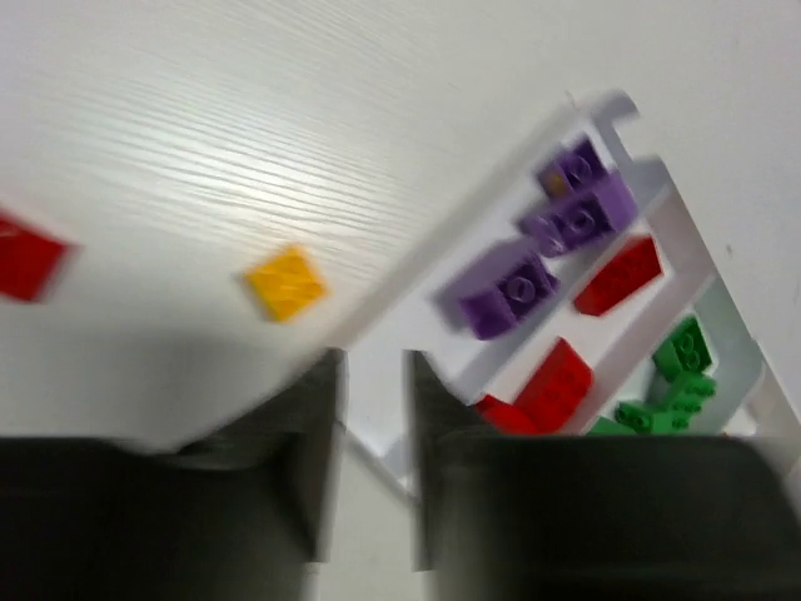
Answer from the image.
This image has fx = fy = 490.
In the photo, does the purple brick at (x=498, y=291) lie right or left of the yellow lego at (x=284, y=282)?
Right
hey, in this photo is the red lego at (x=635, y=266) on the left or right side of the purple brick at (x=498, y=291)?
Right
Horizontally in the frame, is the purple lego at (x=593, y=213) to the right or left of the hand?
Right
